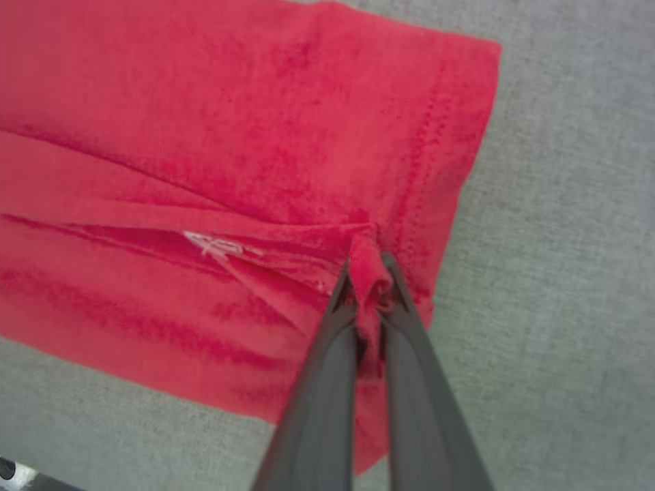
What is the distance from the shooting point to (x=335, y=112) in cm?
10.7

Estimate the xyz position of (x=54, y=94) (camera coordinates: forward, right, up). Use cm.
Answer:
(12.1, -9.4, 5.2)

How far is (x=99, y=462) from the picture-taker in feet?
0.45

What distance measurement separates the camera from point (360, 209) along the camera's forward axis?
0.11m

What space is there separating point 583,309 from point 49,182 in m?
0.18

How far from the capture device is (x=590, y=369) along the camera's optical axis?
0.344 feet

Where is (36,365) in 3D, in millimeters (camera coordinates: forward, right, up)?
(136, -112, -46)

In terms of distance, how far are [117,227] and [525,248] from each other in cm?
13.7

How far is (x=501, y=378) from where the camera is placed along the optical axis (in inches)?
4.30

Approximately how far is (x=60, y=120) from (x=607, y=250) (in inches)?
7.60

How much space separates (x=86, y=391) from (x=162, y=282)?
0.191 ft

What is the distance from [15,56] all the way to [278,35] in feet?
0.31

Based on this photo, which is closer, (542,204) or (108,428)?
(542,204)

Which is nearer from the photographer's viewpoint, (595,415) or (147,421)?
(595,415)

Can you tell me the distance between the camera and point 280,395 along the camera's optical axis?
0.11 metres

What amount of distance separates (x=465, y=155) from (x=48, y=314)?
0.497 ft

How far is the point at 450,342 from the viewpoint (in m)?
0.11

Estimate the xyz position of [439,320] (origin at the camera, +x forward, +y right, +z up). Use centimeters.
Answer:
(11.1, 3.8, -2.5)

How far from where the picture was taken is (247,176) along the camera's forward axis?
0.11 m

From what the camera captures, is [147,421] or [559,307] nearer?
[559,307]

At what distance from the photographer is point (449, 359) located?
0.364 ft
